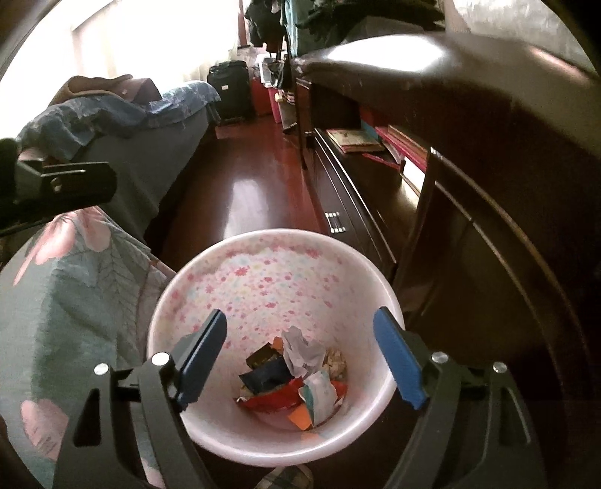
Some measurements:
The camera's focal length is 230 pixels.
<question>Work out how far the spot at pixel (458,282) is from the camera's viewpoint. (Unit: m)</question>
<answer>around 0.153 m</answer>
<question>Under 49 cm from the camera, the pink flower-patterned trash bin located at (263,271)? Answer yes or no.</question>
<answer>yes</answer>
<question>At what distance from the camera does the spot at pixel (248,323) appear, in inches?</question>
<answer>around 12.9 in</answer>
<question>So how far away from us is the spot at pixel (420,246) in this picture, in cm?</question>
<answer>around 20.9 cm</answer>
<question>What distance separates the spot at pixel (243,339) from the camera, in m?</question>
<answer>around 0.337 m</answer>
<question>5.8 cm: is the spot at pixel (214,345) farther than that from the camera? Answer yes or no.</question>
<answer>yes</answer>
